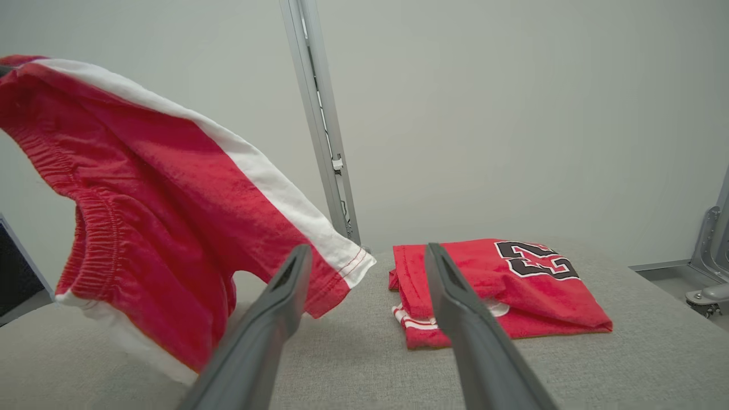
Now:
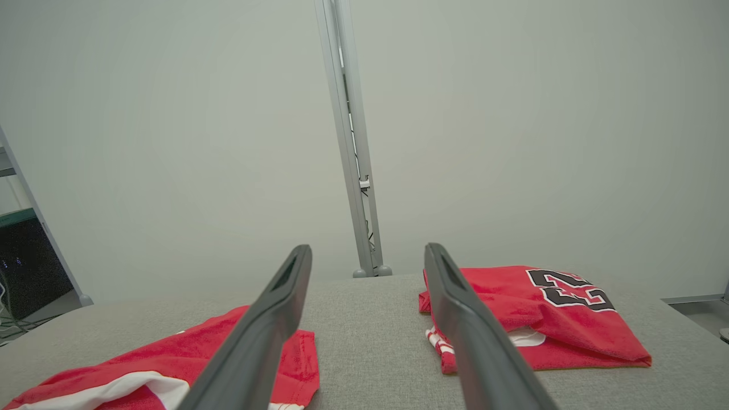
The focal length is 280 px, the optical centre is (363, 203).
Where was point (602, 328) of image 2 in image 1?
[565, 296]
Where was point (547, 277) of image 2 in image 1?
[514, 248]
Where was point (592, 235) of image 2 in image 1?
[564, 206]
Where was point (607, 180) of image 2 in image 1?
[578, 152]
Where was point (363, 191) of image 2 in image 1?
[337, 172]
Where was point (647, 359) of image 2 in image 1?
[608, 324]
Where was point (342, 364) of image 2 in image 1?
[308, 346]
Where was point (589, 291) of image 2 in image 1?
[554, 261]
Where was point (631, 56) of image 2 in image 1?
[601, 23]
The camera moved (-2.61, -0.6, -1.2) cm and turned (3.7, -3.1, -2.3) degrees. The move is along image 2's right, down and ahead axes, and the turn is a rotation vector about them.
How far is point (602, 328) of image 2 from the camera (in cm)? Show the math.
In image 1: (565, 296)
Lens distortion: too large to triangulate
Depth ≈ 27.0 cm
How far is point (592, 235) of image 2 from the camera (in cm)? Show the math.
In image 1: (564, 206)
Lens distortion: small
With the camera's turn undone = (564, 206) rotated by (-3.7, 3.1, 2.3) degrees = (588, 233)
Shift in x = 588 − 592 = -4 px, too small to triangulate
Depth ≈ 70.6 cm
